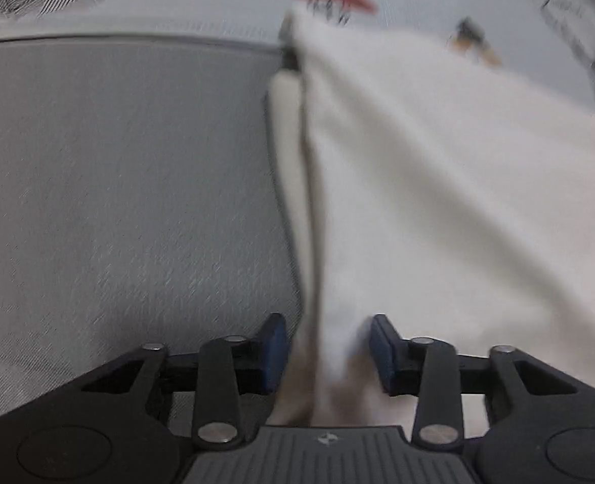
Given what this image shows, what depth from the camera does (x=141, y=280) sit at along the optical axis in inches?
6.37

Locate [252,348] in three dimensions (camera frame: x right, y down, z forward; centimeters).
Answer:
(-1.3, 3.1, 10.7)

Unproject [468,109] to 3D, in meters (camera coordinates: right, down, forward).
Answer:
(0.105, -0.083, 0.207)

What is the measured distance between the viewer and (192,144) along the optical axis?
181 mm

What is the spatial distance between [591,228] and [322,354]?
20.6 cm

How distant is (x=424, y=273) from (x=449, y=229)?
0.089 ft

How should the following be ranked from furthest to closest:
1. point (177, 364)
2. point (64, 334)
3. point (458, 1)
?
point (458, 1), point (64, 334), point (177, 364)

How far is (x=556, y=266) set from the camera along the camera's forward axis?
17.6 centimetres

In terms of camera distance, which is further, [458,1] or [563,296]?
[458,1]

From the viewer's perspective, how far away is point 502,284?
0.17 m

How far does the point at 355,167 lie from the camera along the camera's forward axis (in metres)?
0.18

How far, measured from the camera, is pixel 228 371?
0.09m

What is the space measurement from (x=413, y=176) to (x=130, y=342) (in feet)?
0.52

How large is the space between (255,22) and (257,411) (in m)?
0.22

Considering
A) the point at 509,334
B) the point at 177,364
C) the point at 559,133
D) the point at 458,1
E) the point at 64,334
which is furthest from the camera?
the point at 458,1

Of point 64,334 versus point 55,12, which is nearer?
point 64,334

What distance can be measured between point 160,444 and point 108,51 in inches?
8.21

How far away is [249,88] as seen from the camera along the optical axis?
0.20m

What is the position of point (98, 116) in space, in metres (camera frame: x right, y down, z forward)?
(-0.106, -0.065, 0.171)

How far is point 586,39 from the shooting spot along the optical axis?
0.33m

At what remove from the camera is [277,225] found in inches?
7.20

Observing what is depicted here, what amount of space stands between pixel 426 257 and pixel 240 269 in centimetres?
8.9

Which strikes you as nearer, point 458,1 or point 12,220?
point 12,220
